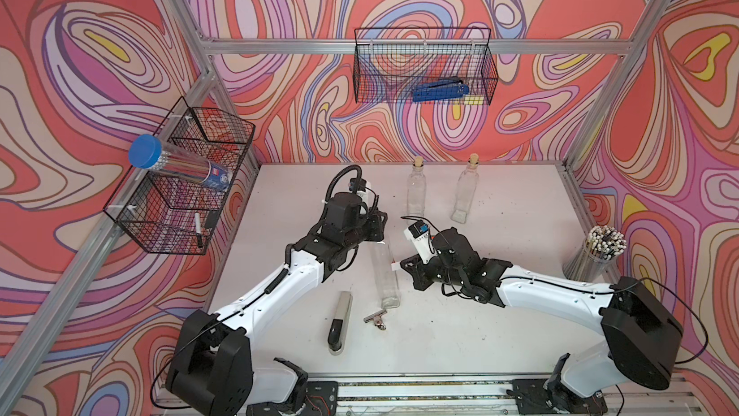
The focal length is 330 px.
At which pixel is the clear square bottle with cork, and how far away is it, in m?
(467, 188), 0.939 m
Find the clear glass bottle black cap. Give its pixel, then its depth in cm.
(379, 257), 83.0 cm
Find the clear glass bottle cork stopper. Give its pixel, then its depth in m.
(416, 175), 0.902 m
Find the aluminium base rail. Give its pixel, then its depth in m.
(467, 396), 0.764 m
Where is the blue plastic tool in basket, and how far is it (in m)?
(451, 89), 0.916 m
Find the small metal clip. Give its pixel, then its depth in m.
(376, 318), 0.858 m
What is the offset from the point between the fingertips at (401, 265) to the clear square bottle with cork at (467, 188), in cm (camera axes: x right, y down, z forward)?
18.9, -19.5, 11.3
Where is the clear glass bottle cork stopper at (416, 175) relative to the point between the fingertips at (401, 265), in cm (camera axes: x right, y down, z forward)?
4.1, -23.0, 7.7
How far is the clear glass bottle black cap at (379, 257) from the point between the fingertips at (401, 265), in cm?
5.9
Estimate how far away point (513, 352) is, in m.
0.831
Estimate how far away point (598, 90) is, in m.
1.037
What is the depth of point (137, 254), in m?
0.709
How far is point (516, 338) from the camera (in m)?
0.843
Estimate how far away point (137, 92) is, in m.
0.702
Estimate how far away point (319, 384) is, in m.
0.761
